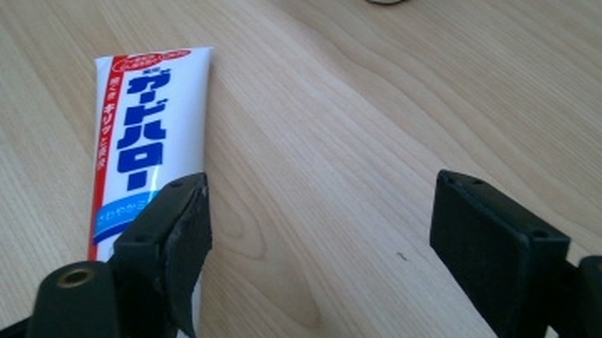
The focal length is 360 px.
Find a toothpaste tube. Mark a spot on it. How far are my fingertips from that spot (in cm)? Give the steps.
Where the fingertips would meet: at (320, 196), depth ≈ 11.2 cm
Toothpaste tube: at (151, 96), depth ≈ 16.7 cm
Forward = object depth - fingertip depth = 16.7 - 11.2 = 5.5 cm
Right of the fingertips ≈ -7.3 cm
Down from the fingertips ≈ -4.2 cm
Straight-line distance = sqrt(forward^2 + right^2 + down^2) = sqrt(5.5^2 + (-7.3)^2 + (-4.2)^2) = 10.1 cm
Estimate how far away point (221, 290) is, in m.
0.153
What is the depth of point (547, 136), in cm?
19.4
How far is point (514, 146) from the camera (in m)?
0.190
